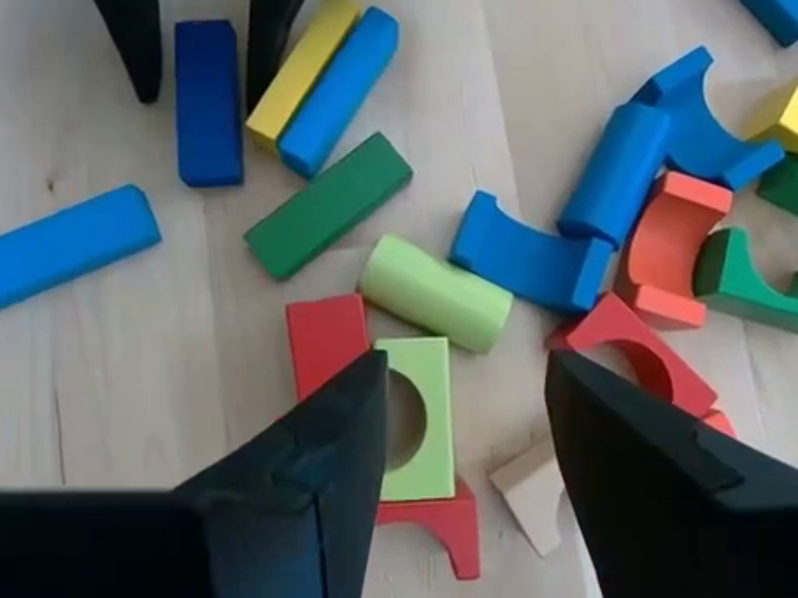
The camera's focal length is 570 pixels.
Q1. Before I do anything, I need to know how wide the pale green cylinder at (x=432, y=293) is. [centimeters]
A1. 2.7 cm

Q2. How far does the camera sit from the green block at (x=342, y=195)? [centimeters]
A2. 24.0 cm

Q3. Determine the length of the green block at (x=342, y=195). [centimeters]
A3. 7.3 cm

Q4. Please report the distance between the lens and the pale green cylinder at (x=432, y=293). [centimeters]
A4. 22.5 cm

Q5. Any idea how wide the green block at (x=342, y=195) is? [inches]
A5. 1.0 in

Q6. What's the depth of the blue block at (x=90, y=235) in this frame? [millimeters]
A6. 231 mm

